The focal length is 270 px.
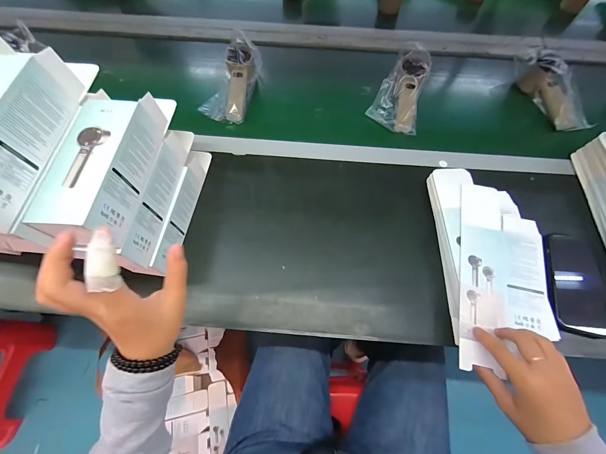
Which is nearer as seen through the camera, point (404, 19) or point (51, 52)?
point (51, 52)

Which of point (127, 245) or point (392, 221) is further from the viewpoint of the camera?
point (392, 221)

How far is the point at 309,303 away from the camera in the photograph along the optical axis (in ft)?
1.30

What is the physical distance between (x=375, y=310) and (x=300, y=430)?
0.24 m

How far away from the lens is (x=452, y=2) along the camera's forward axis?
82.7cm

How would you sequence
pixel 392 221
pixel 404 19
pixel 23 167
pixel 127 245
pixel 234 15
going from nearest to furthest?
pixel 23 167 < pixel 127 245 < pixel 392 221 < pixel 234 15 < pixel 404 19

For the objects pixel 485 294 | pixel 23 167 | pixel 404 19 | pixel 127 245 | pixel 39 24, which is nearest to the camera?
pixel 23 167

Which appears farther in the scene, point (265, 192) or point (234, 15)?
point (234, 15)

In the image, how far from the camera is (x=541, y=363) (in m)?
0.29

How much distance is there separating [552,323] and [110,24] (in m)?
1.05

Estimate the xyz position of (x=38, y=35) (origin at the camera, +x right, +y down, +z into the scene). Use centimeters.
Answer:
(-58.2, -42.2, 59.9)

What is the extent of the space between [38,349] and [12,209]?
44.27 inches

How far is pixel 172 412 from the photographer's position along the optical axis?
2.933 feet

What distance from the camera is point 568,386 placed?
0.916 feet

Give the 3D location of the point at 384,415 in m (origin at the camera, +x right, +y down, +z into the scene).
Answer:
(0.146, 0.338, 0.488)

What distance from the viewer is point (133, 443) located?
0.834 feet

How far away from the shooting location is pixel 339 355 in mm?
1021

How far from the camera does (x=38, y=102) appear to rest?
26.9 cm

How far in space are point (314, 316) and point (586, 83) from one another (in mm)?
930

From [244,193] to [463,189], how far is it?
36.1 centimetres

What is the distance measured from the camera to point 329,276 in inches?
17.20

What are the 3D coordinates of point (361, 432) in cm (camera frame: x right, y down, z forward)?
(10.5, 36.8, 48.7)

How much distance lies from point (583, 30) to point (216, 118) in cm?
117.2
